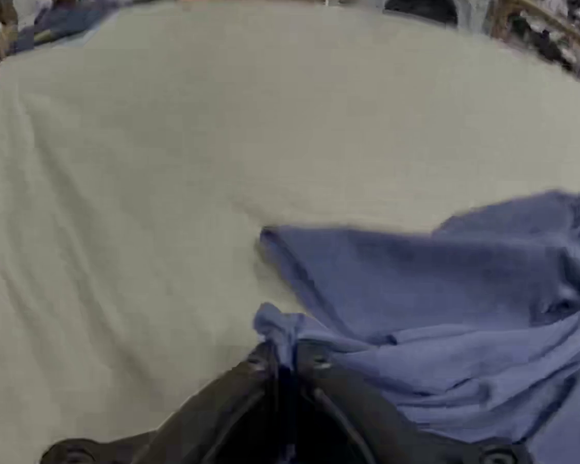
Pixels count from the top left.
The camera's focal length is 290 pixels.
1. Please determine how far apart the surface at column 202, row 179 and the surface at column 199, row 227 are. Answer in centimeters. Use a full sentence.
The surface at column 199, row 227 lies at a distance from the surface at column 202, row 179 of about 4.6 cm.
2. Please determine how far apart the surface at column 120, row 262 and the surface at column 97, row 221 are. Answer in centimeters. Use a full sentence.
The surface at column 97, row 221 lies at a distance from the surface at column 120, row 262 of about 4.7 cm.
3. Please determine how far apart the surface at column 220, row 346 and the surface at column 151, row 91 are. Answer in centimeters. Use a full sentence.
The surface at column 151, row 91 lies at a distance from the surface at column 220, row 346 of about 29.9 cm.
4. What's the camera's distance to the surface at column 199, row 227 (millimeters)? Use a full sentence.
The depth of the surface at column 199, row 227 is 207 mm.
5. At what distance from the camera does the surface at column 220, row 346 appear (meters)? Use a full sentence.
The estimated depth of the surface at column 220, row 346 from the camera is 0.165 m.
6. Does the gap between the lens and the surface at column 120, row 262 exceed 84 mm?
Yep.
